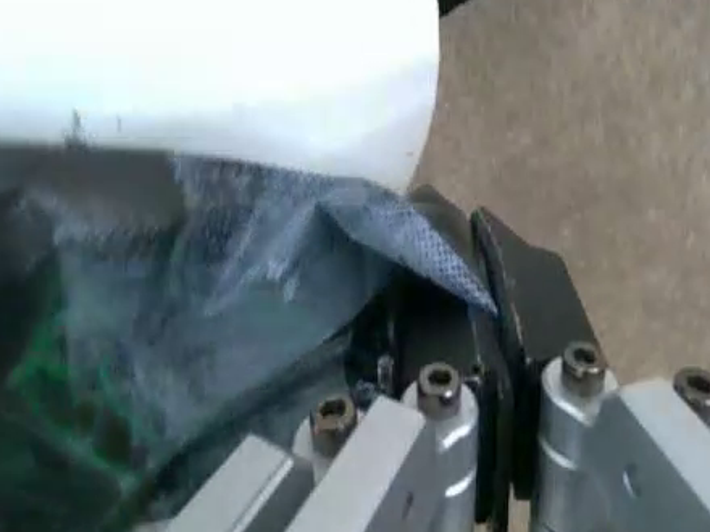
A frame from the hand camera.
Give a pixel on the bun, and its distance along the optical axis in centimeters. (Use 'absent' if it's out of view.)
absent
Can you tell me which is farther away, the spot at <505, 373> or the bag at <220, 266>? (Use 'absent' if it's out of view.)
bag at <220, 266>
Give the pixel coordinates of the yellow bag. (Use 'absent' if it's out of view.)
absent
